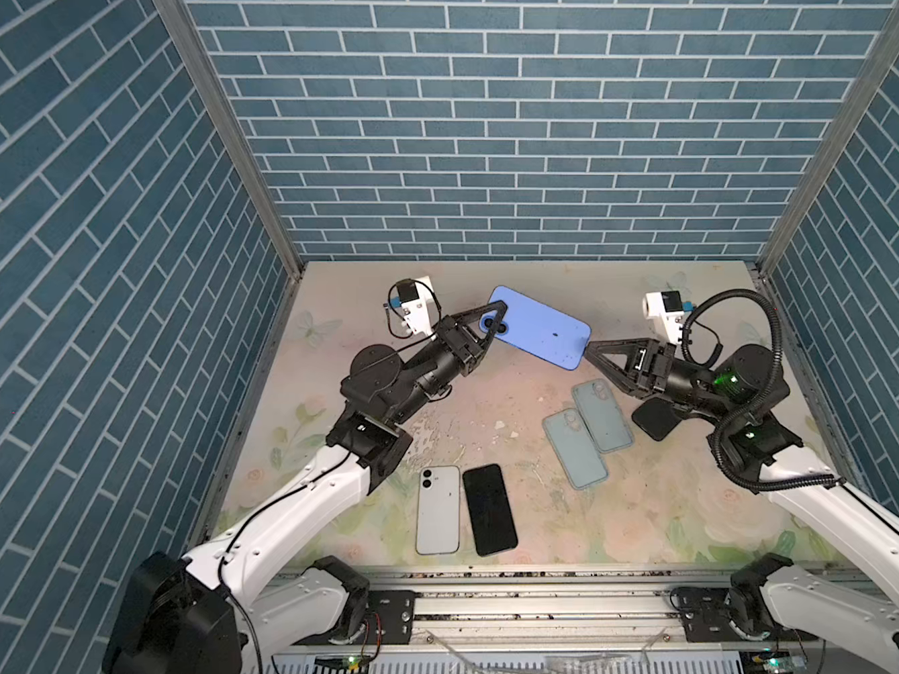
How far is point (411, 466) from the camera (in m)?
0.909
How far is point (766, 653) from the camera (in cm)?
74.1
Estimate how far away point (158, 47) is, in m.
0.799
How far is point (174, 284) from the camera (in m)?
0.819
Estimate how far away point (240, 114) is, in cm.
96.6
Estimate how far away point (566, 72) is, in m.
0.904
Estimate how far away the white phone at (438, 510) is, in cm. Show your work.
Endpoints: (438, 463), (438, 556)
True span ≈ 15.3 cm
Apparent span = 556 - 463 = 93 px
Focal length ≈ 490 px
Distance = focal length · true span / apparent span = 490 · 15.3 / 93 = 80.6 cm
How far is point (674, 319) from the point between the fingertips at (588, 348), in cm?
12.5
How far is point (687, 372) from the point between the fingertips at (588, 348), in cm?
12.8
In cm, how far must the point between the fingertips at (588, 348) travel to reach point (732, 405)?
18.6
